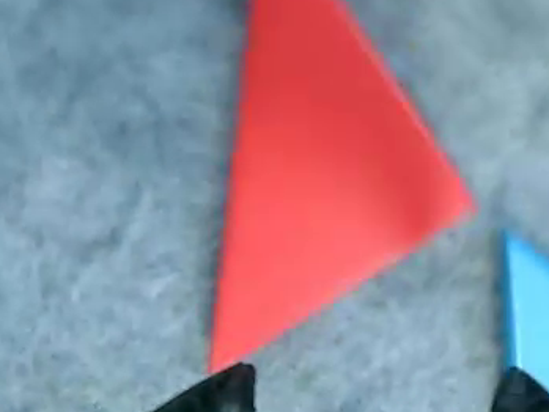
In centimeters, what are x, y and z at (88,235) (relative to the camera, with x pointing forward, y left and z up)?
(15.7, 4.1, -0.6)

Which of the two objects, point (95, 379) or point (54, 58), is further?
point (95, 379)

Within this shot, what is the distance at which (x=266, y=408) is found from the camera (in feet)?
0.554

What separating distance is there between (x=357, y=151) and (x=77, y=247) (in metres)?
0.065

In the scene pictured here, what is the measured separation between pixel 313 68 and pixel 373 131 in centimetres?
1.7

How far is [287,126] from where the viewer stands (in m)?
0.141

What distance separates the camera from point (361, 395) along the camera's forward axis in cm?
16.7

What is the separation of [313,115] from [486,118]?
36 millimetres

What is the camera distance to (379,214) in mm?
145

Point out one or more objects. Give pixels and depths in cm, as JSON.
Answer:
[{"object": "flat red triangle", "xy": [323, 175], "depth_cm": 14.3}]

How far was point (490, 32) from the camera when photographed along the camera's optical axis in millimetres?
141

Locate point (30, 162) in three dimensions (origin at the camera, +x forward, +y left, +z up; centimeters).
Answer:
(15.2, 5.1, 0.9)

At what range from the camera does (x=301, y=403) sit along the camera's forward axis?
0.168m

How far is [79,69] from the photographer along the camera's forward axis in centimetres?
14.6

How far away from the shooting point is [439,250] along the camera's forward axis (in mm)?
155

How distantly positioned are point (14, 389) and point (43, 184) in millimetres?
52
